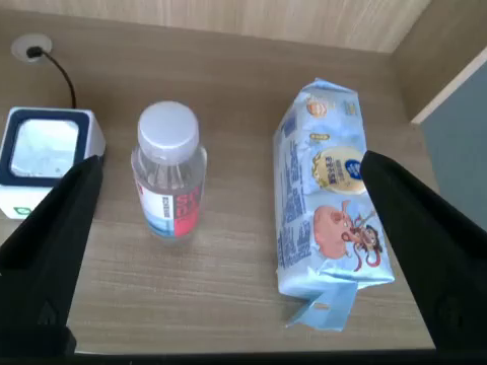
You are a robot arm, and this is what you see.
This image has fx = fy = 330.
Would a coin placed midway between the white cap at <167, 127> and the package be on the left of the package in the photo?
yes
Which direction, right or left, should a viewer glance to move from the white cap at <167, 127> over to the package in this picture?
right
